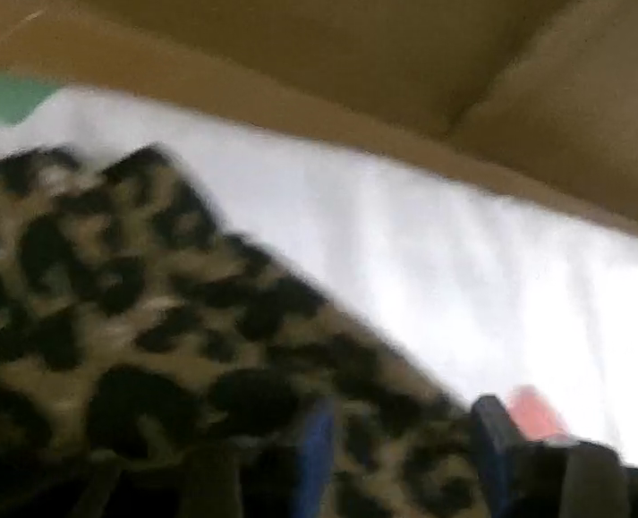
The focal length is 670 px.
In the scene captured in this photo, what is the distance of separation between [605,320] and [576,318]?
0.012 metres

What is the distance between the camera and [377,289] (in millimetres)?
194

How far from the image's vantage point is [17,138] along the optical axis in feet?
0.581

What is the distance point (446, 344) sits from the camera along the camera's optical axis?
7.62 inches

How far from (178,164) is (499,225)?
10.4 cm

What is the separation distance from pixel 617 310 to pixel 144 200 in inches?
6.25

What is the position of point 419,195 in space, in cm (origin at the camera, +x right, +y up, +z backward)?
(3.1, 2.0, -20.8)

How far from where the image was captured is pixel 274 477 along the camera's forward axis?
3.79 inches

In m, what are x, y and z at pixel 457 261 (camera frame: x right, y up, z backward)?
(0.043, -0.001, -0.205)

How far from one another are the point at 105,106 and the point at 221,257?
58 millimetres

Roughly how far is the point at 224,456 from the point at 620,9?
0.210 metres

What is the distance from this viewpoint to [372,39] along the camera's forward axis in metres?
0.257

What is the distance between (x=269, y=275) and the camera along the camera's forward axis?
18.3 cm

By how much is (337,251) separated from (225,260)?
0.034m

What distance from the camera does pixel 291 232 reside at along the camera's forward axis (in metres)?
0.192

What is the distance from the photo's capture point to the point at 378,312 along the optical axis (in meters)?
0.191

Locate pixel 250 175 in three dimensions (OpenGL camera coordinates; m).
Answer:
(-0.020, 0.024, -0.195)

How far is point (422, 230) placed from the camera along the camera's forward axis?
0.205m
